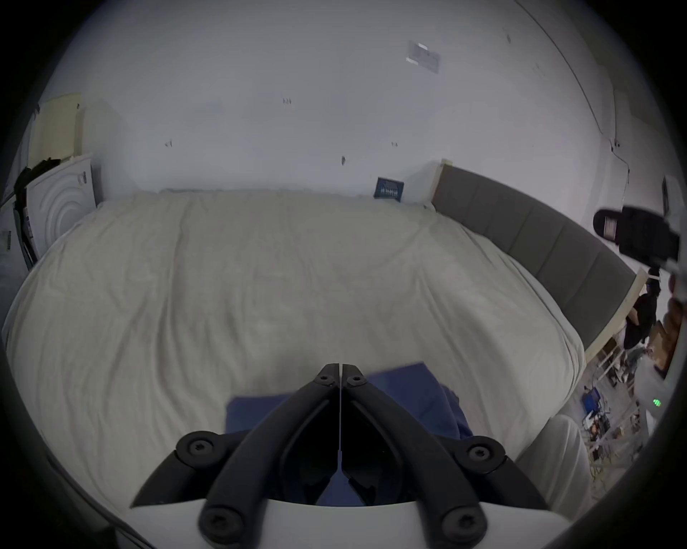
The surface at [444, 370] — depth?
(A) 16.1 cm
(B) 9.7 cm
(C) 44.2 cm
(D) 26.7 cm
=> (D)
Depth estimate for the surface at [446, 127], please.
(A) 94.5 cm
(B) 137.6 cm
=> (A)
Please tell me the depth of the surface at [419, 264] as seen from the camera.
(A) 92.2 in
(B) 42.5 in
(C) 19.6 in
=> (C)
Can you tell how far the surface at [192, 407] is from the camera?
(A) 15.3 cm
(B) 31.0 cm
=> (A)
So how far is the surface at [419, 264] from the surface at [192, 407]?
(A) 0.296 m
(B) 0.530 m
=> (B)
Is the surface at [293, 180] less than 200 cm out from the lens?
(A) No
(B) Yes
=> (B)
